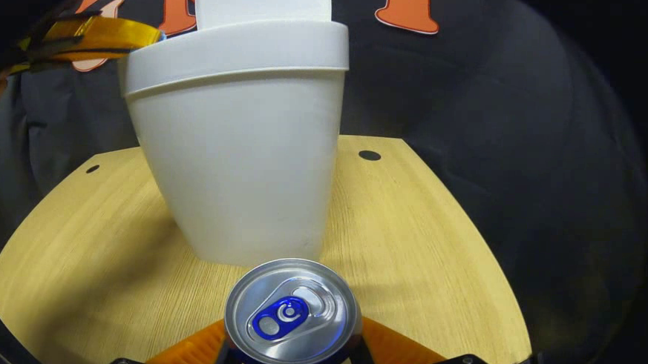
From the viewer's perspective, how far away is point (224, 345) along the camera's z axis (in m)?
0.086

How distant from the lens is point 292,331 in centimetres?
8.8

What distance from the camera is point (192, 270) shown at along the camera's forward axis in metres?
0.246

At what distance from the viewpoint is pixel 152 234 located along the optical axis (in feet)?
0.948

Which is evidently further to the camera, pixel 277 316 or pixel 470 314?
pixel 470 314

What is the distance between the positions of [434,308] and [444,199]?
10.03 inches

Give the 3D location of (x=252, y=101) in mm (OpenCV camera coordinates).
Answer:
(-48, -66, 155)

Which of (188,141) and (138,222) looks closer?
(188,141)

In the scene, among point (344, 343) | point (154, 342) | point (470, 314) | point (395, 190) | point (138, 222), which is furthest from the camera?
point (395, 190)

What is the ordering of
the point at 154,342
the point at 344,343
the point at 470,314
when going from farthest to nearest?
the point at 470,314 > the point at 154,342 > the point at 344,343

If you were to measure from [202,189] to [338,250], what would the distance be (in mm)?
191

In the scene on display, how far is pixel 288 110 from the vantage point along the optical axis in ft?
0.533

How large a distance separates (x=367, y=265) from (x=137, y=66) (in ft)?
1.126

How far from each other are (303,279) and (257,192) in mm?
115

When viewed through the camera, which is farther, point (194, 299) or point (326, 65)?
point (194, 299)

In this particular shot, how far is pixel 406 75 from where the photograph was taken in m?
0.509

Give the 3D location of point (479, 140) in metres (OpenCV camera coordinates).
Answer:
(0.435, -0.149, 0.554)

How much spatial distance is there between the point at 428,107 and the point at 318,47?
52.6 cm

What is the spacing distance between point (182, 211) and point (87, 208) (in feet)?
1.225

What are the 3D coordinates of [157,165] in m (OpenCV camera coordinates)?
(-0.157, -0.024, 0.188)

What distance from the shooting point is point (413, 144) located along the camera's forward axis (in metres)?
0.647

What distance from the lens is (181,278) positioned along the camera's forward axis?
23.2cm

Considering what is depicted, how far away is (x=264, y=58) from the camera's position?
13.7cm
